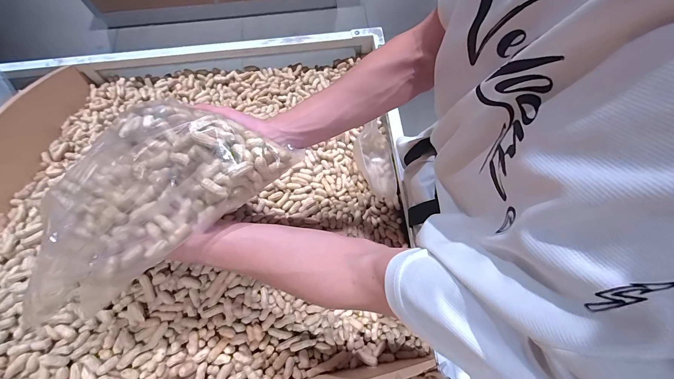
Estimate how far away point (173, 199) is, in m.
0.334
